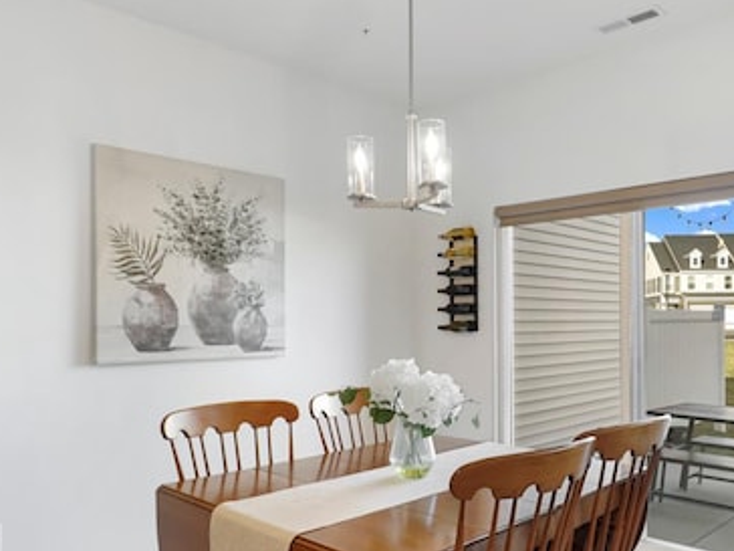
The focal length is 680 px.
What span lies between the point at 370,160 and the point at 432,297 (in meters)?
2.23

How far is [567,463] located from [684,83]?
7.89ft

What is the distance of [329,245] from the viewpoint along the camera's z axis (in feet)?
13.7

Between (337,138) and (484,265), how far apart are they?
118cm

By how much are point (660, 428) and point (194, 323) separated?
2.33 metres

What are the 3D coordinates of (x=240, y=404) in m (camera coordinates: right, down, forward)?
(-0.47, 0.50, 2.64)

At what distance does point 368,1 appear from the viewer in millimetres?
3179

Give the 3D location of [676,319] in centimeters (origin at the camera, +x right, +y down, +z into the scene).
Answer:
(190, 27, 396)

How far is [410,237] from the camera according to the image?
4632mm

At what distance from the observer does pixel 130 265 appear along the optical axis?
10.9 ft

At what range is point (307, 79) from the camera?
13.5 ft

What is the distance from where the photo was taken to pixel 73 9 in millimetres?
3285

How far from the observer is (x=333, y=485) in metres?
2.16

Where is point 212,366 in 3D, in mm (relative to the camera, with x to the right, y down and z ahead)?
(-775, 473, 3592)

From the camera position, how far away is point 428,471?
7.39 feet

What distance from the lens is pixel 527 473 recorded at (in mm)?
1541

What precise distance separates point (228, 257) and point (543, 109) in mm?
1943

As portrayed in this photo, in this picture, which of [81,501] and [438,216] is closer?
[81,501]

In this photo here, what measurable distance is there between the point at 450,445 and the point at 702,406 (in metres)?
2.19

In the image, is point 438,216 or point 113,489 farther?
point 438,216

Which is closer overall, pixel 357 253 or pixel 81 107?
pixel 81 107
